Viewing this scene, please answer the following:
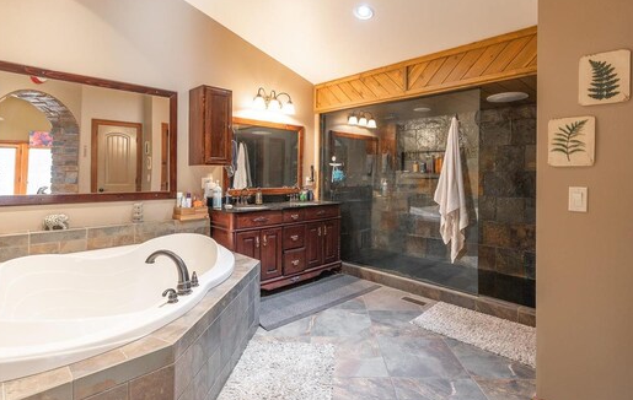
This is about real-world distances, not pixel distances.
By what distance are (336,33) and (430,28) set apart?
0.92 m

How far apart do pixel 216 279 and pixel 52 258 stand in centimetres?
127

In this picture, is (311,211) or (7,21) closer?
(7,21)

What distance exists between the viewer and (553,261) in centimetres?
164

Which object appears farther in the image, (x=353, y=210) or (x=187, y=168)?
(x=353, y=210)

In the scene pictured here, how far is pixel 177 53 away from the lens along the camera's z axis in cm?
334

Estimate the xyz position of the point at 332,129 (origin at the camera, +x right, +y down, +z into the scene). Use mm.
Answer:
(219, -948, 4515)

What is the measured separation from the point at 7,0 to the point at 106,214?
1700 millimetres

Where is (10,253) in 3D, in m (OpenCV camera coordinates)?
(-2.19, 0.38, 2.47)

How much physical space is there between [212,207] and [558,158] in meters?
2.94

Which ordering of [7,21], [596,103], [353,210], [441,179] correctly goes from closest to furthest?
1. [596,103]
2. [7,21]
3. [441,179]
4. [353,210]

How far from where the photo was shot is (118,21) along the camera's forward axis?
2.95 metres

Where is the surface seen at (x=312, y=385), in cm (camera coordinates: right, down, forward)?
(-2, 109, 201)

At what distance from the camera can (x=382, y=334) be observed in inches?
105

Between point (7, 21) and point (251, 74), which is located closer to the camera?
point (7, 21)

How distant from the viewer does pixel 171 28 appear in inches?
129

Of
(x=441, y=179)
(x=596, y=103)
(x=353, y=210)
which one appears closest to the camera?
(x=596, y=103)

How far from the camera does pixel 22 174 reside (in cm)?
258

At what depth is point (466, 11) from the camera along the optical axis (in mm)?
2657

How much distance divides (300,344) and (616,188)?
2079 mm

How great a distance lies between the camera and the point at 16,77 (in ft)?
8.27

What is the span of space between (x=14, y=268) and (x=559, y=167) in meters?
3.22

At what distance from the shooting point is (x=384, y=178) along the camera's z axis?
421 cm
